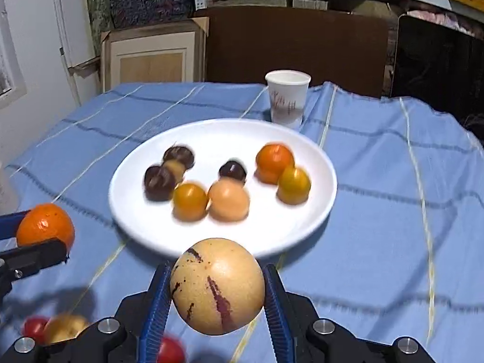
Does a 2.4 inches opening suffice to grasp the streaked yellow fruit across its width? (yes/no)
yes

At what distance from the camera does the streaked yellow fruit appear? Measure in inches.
4 inches

